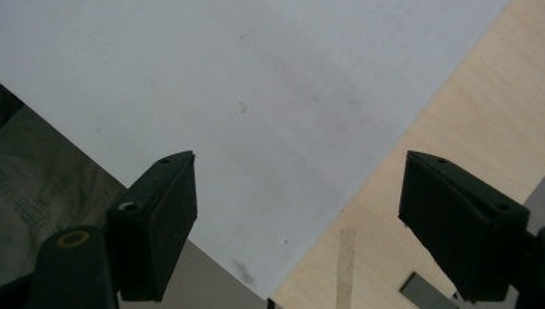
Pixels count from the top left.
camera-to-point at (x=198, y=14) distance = 23 centimeters
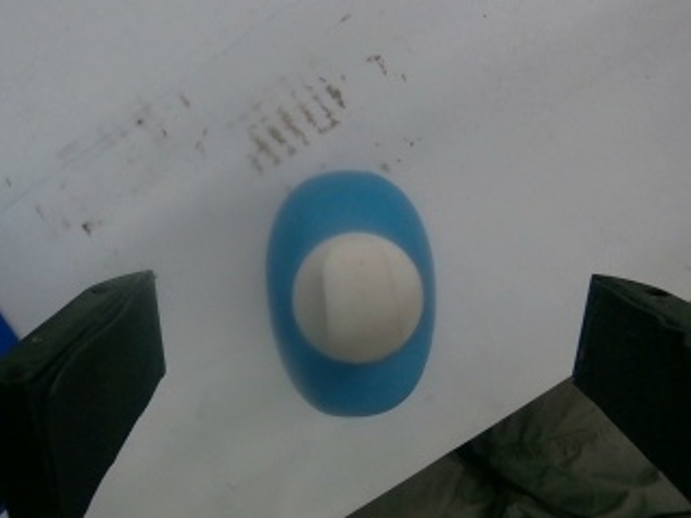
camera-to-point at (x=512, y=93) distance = 30 centimeters
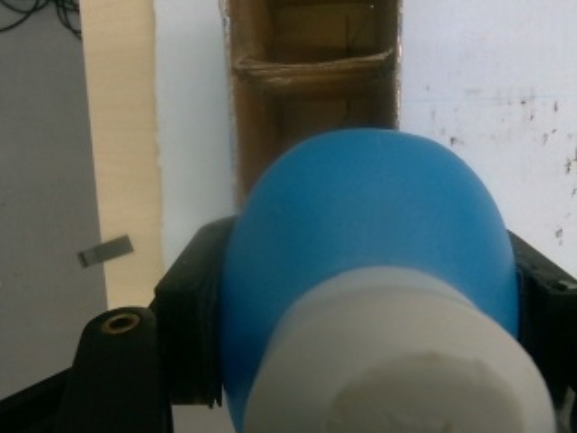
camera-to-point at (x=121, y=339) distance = 7 centimeters
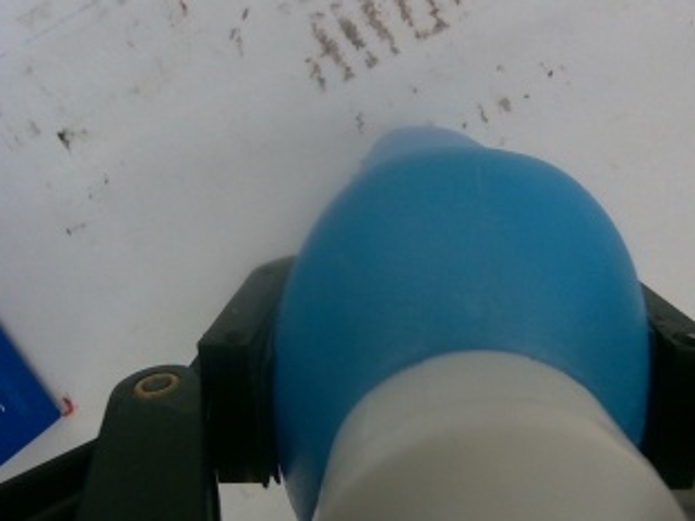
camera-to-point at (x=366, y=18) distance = 20 centimeters
